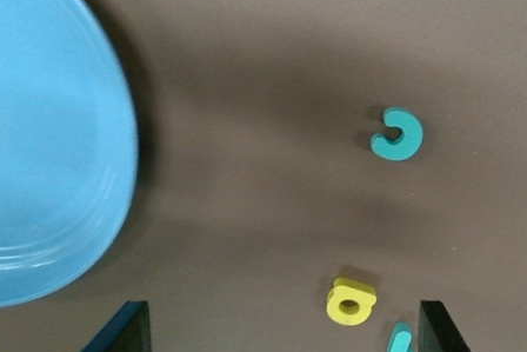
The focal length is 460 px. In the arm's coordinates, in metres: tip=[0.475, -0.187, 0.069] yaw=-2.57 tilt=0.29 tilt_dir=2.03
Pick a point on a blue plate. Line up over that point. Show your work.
Blue plate: at (17, 157)
Where the gripper would land: (298, 205)
Error right in the picture ≈ -0.139 m
Error up in the picture ≈ 0.030 m
Picture right, in the arm's axes = (cos(yaw), sin(yaw)) = (cos(-2.57), sin(-2.57)) = (-0.841, -0.541)
Picture up, in the arm's axes = (-sin(yaw), cos(yaw)) = (0.541, -0.841)
Move = error right · picture right + error up · picture up = -0.139 · (-0.841, -0.541) + 0.030 · (0.541, -0.841) = (0.133, 0.050) m
Goal = tip + move = (0.475, -0.187) + (0.133, 0.050) = (0.608, -0.137) m
Length of the move = √(0.133² + 0.050²) = 0.142 m
Already lined up (within 0.02 m)? 0.142 ≥ 0.02, so no
